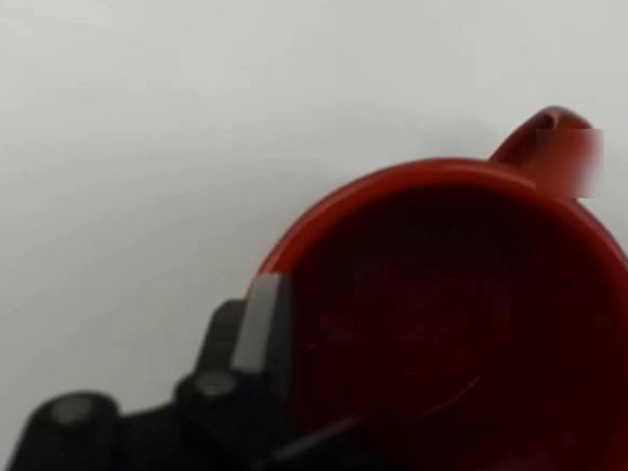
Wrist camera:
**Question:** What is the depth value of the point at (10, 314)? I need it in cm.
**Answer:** 24.8 cm

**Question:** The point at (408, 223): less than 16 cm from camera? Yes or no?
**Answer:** No

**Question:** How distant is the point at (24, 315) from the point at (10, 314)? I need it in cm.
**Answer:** 0.4 cm

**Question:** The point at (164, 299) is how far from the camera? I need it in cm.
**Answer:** 25.0 cm

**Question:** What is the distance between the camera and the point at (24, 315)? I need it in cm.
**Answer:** 24.9 cm

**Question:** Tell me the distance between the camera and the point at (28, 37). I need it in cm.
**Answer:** 24.1 cm

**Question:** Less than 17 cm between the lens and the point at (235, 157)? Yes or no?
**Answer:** No

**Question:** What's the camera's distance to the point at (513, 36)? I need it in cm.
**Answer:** 24.7 cm

